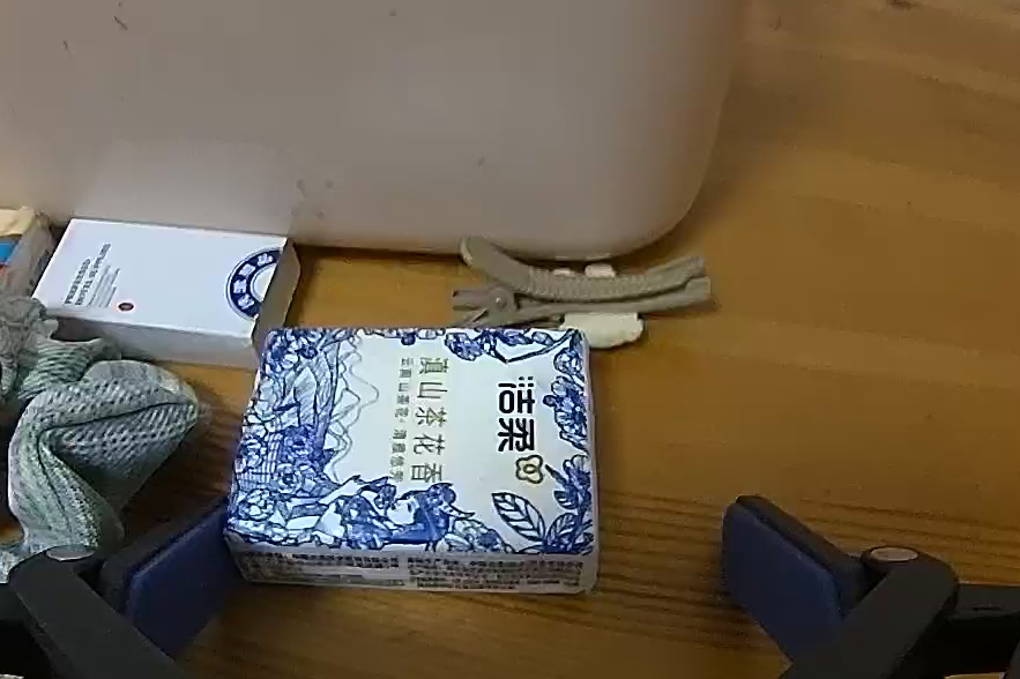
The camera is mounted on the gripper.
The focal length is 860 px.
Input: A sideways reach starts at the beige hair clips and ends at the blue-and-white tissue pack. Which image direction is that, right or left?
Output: left
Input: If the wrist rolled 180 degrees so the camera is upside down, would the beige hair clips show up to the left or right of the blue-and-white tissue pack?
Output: left
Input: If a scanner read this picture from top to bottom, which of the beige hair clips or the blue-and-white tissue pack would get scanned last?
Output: the blue-and-white tissue pack
